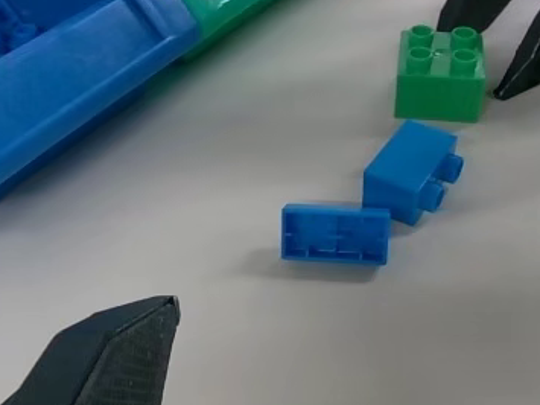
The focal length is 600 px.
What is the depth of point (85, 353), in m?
0.072
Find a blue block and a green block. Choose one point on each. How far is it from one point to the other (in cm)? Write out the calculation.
Blue block: pixel (411, 168), depth ≈ 18.5 cm
Green block: pixel (441, 84), depth ≈ 21.8 cm
Offset across the image ≈ 4.0 cm
Depth offset = 21.8 − 18.5 = 3.3 cm
Total distance = √(offset across the image² + depth offset²) = √(4.0² + 3.3²) = 5.2 cm
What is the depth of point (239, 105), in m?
0.235
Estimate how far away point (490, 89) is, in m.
0.233
